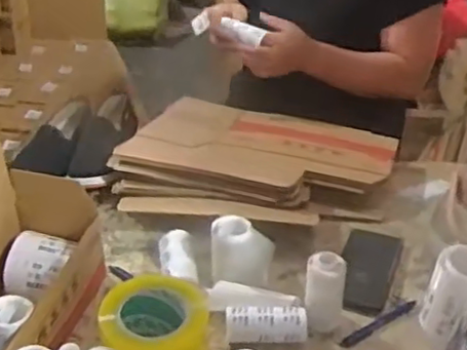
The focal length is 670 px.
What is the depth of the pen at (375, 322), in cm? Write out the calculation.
Opposite edges: (340, 346), (415, 301)
True size across the line of sight ≈ 11.3 cm
Apparent size = √((415 - 340)² + (346 - 301)²) = 87 px
Distance from the camera = focal length × true size / apparent size = 670 × 11.3 / 87 = 87.0 cm
